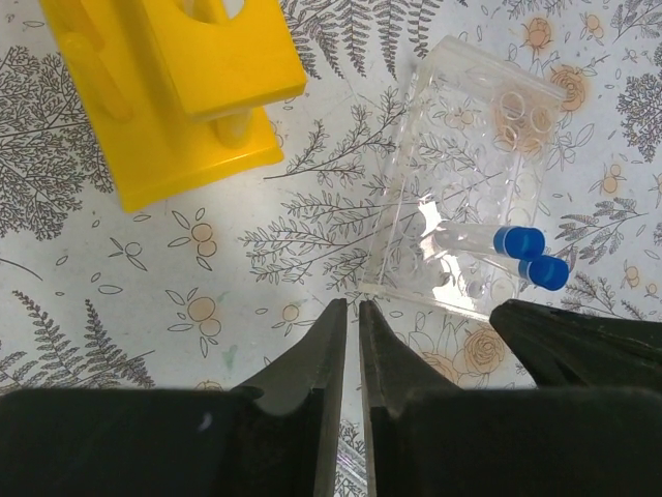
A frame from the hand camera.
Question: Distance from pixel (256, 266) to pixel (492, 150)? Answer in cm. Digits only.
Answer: 15.2

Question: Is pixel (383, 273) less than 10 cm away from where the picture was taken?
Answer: No.

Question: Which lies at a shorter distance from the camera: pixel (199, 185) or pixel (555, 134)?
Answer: pixel (199, 185)

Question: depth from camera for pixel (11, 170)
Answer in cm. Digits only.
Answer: 20.3

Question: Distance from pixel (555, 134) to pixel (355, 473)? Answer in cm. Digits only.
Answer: 23.2

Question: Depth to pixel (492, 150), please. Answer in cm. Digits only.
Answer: 25.8

